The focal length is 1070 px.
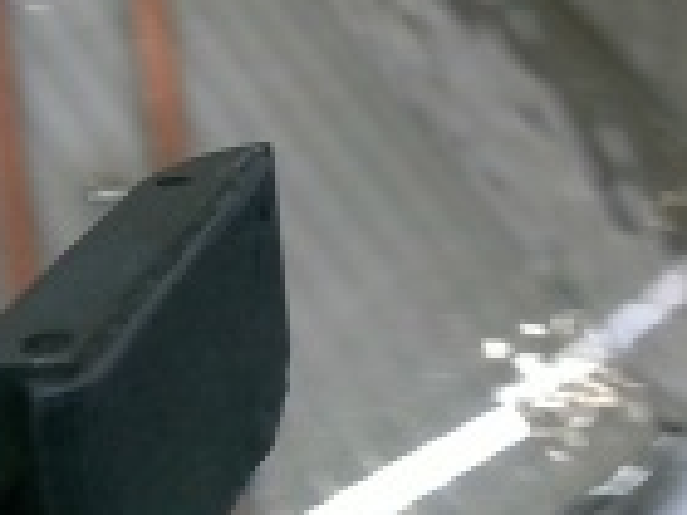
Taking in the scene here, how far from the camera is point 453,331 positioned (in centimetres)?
24.3

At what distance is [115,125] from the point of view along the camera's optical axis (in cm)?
26.9

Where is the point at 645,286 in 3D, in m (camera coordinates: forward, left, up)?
(0.215, -0.062, -0.007)

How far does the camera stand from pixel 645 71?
0.611 ft

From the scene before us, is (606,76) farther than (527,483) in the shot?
No

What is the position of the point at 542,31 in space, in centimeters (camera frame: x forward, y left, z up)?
(20.7, -3.9, 4.5)

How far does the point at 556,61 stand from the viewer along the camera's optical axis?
0.207 metres

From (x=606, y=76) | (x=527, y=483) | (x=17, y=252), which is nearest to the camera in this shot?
(x=606, y=76)

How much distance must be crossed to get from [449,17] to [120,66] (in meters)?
0.088

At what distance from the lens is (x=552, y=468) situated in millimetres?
227

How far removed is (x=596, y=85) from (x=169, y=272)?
5.41 inches

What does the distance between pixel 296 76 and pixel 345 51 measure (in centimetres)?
1.5

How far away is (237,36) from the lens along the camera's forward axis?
28.6 centimetres

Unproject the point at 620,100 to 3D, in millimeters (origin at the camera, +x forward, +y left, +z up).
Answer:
(194, -52, 29)

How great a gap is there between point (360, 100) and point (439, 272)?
0.175 ft

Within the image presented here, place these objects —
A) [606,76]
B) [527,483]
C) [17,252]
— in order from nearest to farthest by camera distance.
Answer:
[606,76] < [527,483] < [17,252]

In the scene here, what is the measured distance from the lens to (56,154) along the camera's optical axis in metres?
0.264

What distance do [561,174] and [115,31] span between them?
0.126 meters

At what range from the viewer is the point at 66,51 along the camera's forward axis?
0.921 feet

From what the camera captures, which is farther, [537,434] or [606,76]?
[537,434]

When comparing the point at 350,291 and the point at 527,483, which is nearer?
the point at 527,483

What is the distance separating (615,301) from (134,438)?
0.169 meters

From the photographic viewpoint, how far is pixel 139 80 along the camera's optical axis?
0.276 metres
